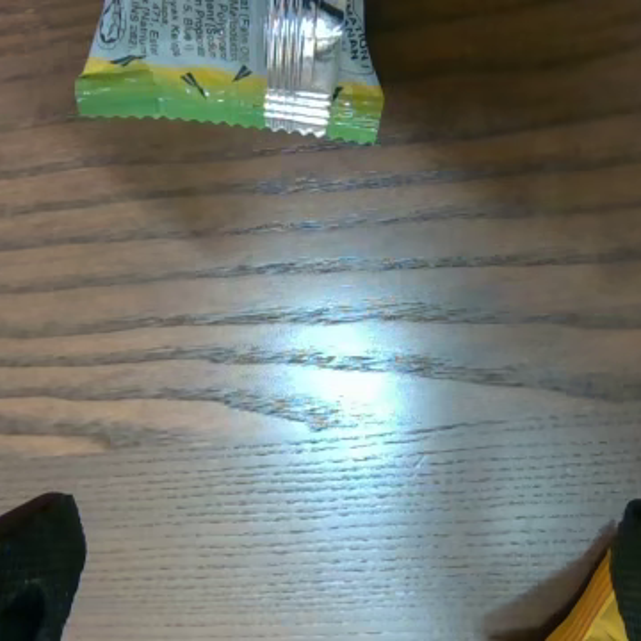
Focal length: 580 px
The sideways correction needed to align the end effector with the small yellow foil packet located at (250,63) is 0.016 m left.
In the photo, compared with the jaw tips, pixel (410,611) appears lower.
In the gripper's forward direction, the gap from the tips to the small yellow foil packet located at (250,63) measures 0.043 m.
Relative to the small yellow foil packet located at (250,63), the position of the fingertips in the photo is lower.
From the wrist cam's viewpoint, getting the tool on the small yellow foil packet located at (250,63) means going up.
